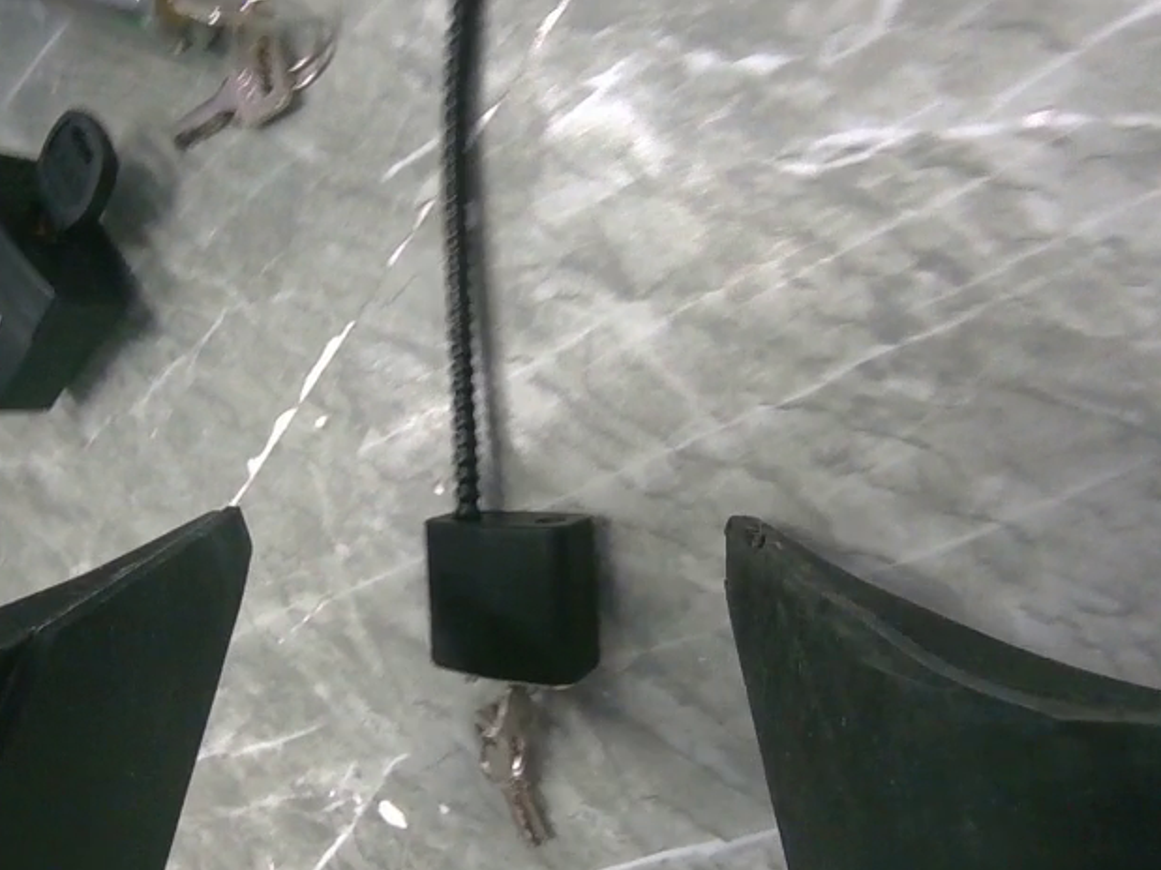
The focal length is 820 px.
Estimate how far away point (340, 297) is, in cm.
19.2
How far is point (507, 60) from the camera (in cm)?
16.9
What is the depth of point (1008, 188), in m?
0.132
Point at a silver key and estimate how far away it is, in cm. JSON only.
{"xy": [505, 720], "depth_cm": 18.0}
